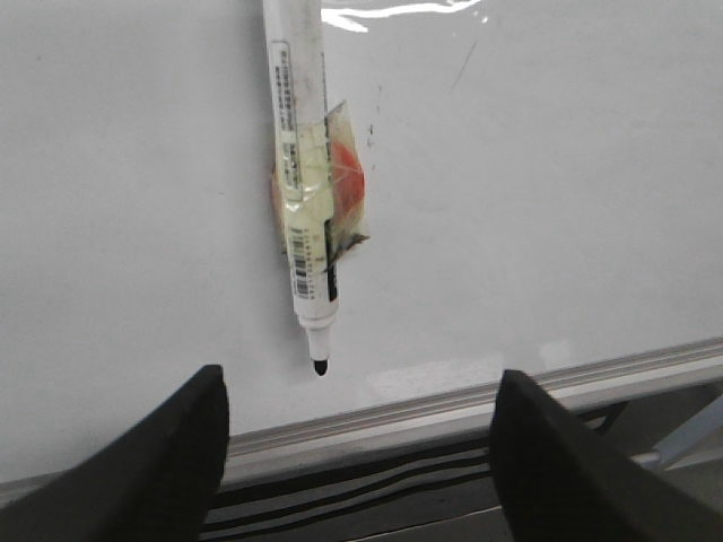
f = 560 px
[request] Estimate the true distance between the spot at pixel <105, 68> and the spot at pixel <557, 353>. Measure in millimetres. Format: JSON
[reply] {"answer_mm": 192}
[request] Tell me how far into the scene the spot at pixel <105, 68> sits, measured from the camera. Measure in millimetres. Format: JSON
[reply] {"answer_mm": 163}
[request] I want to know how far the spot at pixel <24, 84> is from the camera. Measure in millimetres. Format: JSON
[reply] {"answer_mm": 161}
